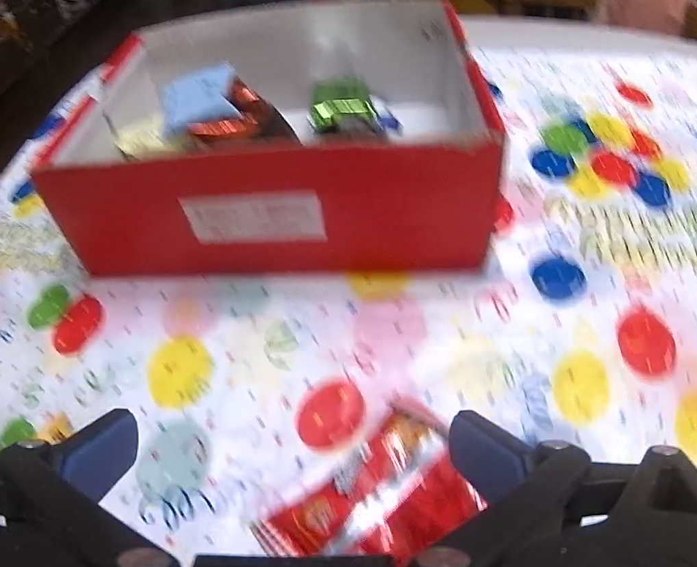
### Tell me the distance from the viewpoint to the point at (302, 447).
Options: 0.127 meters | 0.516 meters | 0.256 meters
0.256 meters

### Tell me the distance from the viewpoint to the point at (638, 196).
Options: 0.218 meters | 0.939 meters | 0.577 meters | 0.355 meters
0.355 meters

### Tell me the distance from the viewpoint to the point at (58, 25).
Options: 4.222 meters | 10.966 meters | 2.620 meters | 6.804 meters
2.620 meters

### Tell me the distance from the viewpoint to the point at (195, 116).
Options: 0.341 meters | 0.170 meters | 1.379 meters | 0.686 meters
0.341 meters

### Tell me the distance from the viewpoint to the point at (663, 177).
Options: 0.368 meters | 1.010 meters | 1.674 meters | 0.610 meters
0.368 meters

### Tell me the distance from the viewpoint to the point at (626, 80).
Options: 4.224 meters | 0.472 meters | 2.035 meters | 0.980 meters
0.472 meters

